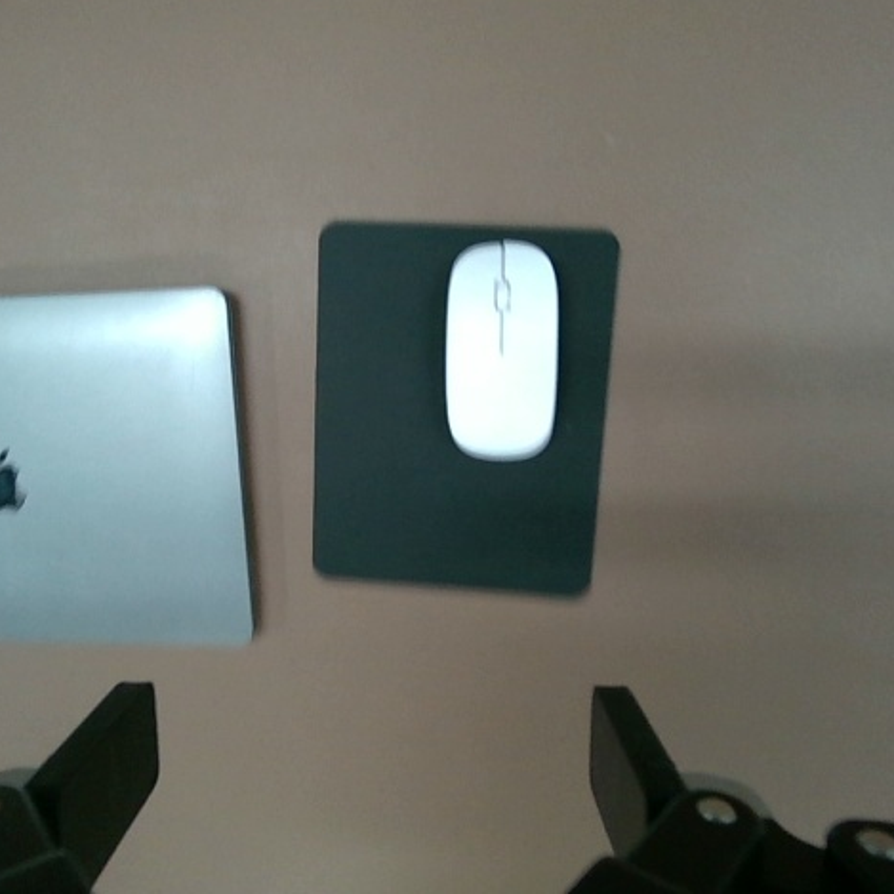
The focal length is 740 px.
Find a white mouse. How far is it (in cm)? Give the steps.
Position in the image: (500, 359)
Edges: (502, 241), (502, 460)
Size in the image = 460 - 241 = 219 px
Actual size ~ 11.7 cm
Depth = focal length * actual size / size in the image = 740 * 11.7 / 219 = 39.5 cm
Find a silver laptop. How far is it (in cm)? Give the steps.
Position in the image: (21, 460)
Edges: (28, 298), (28, 639)
Size in the image = 639 - 298 = 341 px
Actual size ~ 21.4 cm
Depth = focal length * actual size / size in the image = 740 * 21.4 / 341 = 46.4 cm
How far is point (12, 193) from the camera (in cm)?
42.5
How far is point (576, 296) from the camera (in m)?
0.40
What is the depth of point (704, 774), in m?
0.44
